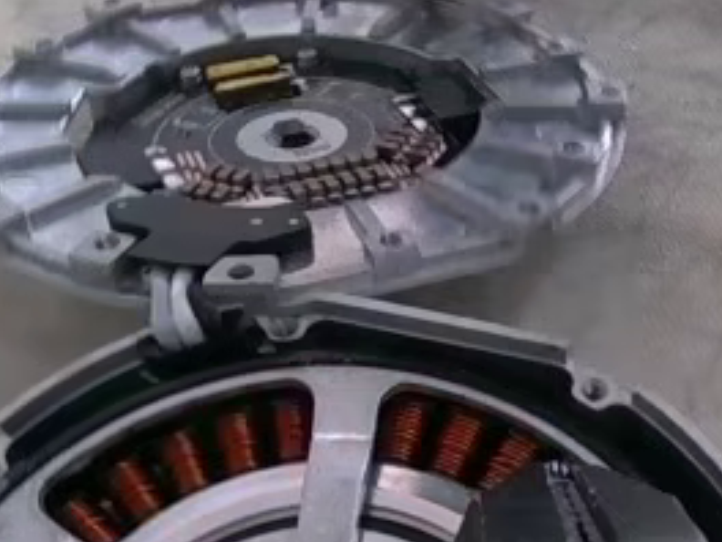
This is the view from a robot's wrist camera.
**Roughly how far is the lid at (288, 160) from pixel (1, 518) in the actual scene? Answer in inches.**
2.3 in

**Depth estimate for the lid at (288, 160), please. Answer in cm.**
14.5 cm

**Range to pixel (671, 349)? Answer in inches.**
5.5 in

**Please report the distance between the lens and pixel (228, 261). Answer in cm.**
12.6 cm

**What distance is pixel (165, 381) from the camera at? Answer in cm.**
12.1 cm

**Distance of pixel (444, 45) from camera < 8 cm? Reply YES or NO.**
NO

